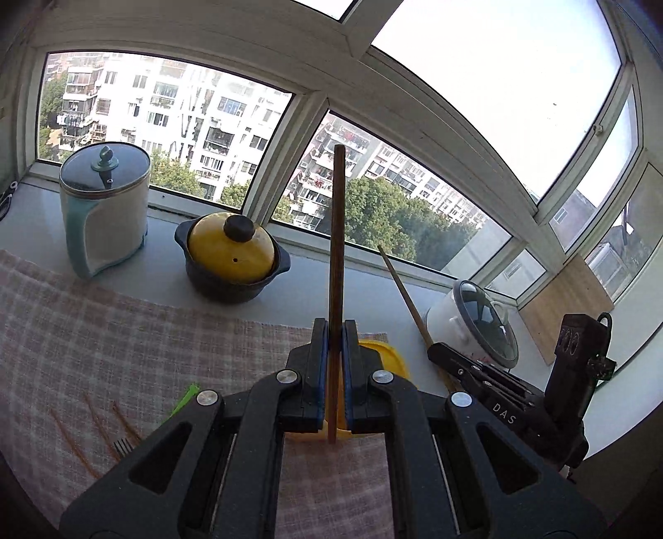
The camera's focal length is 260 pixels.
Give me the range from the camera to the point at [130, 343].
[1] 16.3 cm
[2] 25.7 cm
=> [2] 25.7 cm
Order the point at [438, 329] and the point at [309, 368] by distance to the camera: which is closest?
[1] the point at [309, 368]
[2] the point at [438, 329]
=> [1] the point at [309, 368]
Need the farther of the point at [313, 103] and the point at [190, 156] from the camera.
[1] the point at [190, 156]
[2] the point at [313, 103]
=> [1] the point at [190, 156]
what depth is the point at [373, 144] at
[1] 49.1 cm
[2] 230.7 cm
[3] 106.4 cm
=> [1] 49.1 cm
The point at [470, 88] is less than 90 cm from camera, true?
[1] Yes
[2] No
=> [1] Yes
